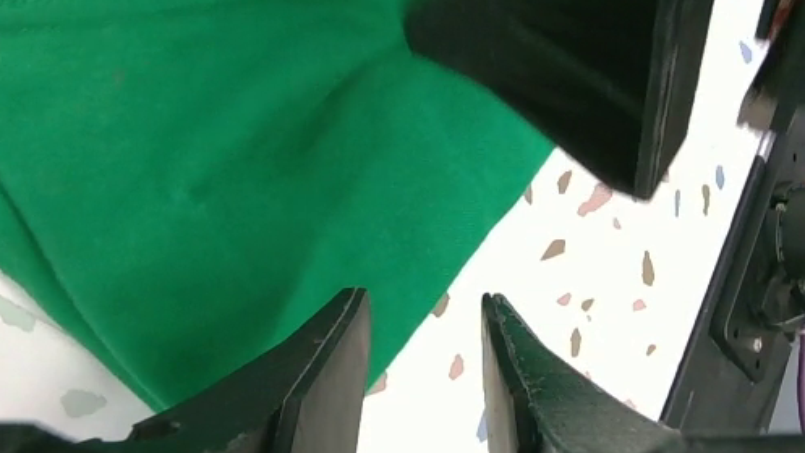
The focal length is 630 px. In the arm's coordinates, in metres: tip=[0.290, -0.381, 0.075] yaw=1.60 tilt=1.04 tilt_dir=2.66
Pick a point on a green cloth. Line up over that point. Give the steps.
Green cloth: at (195, 136)
Where the gripper would land: (312, 281)
Error right in the image ≈ -0.035 m
Error up in the image ≈ 0.041 m
Image right, in the arm's axes = (cos(yaw), sin(yaw)) = (cos(1.60), sin(1.60)) = (-0.029, 1.000)
Image up, in the arm's axes = (-sin(yaw), cos(yaw)) = (-1.000, -0.029)
Move = error right · image right + error up · image up = -0.035 · (-0.029, 1.000) + 0.041 · (-1.000, -0.029) = (-0.040, -0.036) m
Target = tip + move = (0.290, -0.381) + (-0.040, -0.036) = (0.250, -0.417) m
Length of the move = √((-0.040)² + (-0.036)²) = 0.054 m
Lined up already (within 0.02 m)? 0.054 ≥ 0.02, so no
